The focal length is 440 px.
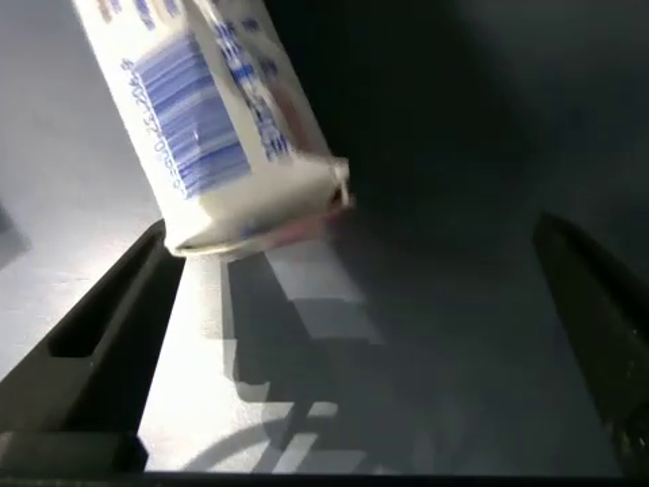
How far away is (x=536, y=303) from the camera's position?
0.17 m

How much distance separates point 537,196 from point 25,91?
197mm

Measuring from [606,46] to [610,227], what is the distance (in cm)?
6.8

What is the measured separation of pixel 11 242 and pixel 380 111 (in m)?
0.14

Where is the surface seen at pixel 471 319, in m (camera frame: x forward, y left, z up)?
(0.168, -0.056, -0.029)

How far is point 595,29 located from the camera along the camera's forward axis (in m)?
0.17

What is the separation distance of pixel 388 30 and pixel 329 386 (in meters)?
0.14

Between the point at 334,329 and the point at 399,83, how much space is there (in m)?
0.10

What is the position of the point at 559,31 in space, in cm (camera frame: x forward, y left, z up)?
(16.5, -8.8, 8.0)

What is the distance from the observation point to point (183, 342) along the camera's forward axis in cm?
16.4

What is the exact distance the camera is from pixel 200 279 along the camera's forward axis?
0.540ft

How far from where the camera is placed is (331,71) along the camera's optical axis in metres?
0.17

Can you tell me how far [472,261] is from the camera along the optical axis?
0.17 metres

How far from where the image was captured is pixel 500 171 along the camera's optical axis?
0.17m

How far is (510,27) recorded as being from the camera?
0.17 metres

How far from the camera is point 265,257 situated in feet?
0.55

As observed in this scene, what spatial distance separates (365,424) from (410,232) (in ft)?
0.24

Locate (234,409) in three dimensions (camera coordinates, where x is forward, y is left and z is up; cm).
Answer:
(16.4, 3.3, -6.1)
